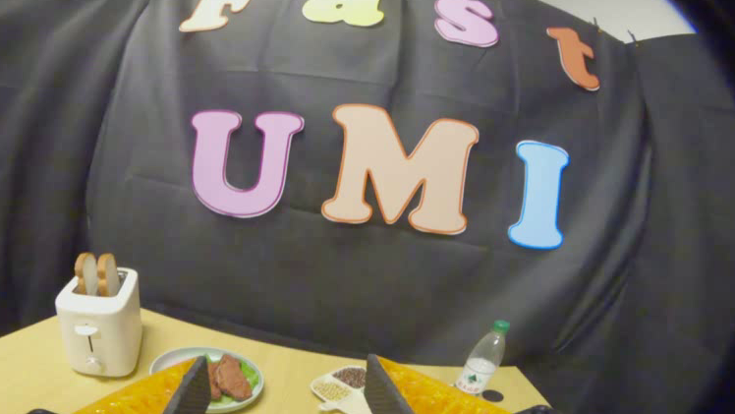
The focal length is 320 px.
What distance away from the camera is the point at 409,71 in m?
0.76

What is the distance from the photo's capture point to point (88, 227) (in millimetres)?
717

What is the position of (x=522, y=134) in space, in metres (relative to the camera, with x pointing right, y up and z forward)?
(0.412, 0.220, 0.756)

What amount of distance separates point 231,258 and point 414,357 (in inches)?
21.52

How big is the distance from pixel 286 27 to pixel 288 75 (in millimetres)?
198

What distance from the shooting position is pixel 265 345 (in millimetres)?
629

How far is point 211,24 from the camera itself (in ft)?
2.50

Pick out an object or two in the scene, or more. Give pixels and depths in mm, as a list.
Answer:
- white toaster (99, 333): 324 mm
- green-rimmed food plate (247, 366): 495 mm

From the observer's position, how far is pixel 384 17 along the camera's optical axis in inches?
30.56

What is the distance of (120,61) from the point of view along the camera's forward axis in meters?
0.74

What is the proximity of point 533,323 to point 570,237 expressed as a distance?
0.27 metres

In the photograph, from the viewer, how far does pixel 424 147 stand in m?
0.75

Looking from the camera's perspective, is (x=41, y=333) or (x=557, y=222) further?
(x=557, y=222)

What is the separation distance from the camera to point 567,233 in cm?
73.6

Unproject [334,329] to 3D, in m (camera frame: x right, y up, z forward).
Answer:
(-0.070, -0.341, 0.729)

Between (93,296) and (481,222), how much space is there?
83.0 cm

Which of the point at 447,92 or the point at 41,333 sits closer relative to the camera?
the point at 41,333
